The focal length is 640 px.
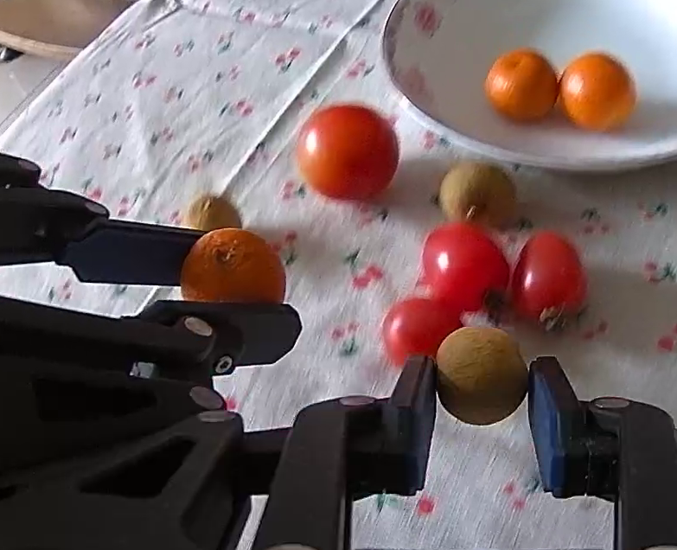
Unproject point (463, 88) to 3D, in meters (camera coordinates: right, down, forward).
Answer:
(0.057, -0.087, 0.290)

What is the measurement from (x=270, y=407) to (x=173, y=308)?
9.1cm

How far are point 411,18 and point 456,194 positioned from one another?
0.378 ft

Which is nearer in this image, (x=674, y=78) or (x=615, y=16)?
(x=674, y=78)

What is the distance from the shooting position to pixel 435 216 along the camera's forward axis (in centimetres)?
26.3

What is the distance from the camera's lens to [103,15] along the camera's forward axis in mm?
734

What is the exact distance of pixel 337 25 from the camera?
0.357 meters

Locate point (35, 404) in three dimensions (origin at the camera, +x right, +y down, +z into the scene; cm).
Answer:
(-5.2, 2.2, 9.8)

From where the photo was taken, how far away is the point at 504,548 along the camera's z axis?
7.22 inches

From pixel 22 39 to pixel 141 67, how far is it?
52.7cm

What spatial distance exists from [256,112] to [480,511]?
22.6cm

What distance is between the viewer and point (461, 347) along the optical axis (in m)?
0.140

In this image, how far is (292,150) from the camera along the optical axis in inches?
12.04

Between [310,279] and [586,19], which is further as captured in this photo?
[586,19]

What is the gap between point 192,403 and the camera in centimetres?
12.2

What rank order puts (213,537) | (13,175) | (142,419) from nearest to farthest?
(213,537) → (142,419) → (13,175)

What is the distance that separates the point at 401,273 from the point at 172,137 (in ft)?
0.510

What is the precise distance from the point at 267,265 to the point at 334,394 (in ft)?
0.207

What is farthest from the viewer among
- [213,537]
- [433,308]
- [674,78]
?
[674,78]

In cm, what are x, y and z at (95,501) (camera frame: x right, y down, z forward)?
(-3.0, 2.7, 7.0)

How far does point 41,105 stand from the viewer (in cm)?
37.8

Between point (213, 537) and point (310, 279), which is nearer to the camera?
point (213, 537)

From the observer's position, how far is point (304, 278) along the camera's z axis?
10.28 inches
